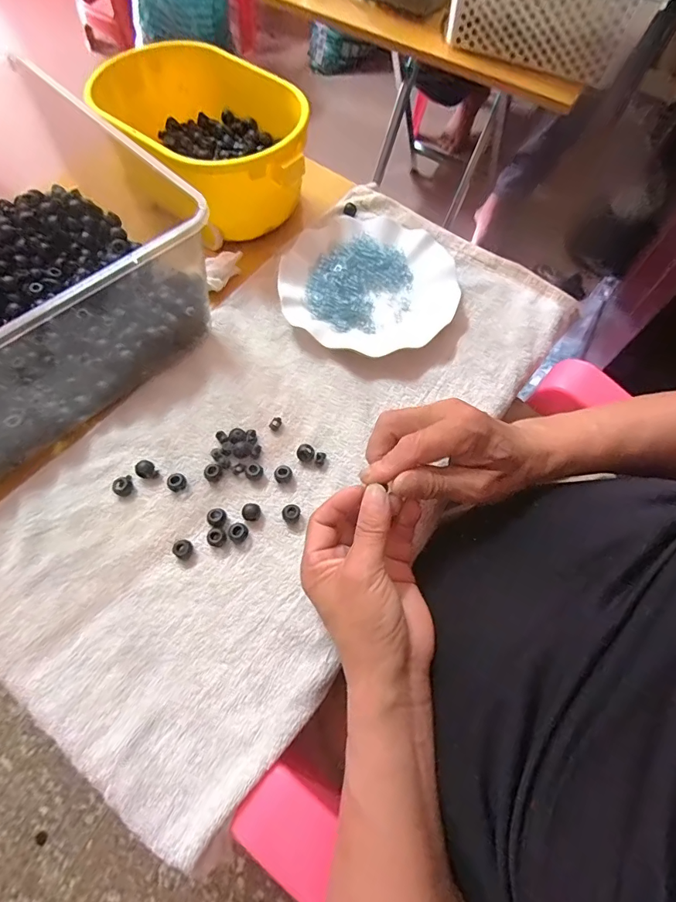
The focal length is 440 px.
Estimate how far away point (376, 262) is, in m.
0.453
